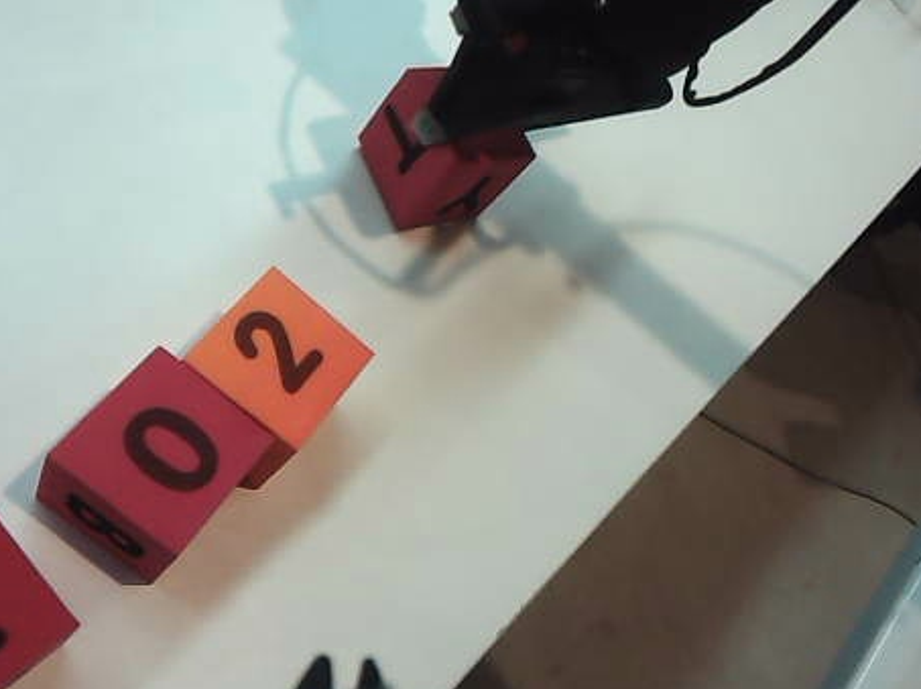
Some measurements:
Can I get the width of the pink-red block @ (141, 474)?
about 6.4 cm
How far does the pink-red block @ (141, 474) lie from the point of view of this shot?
about 28.8 cm
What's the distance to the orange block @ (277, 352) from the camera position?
about 32.1 cm
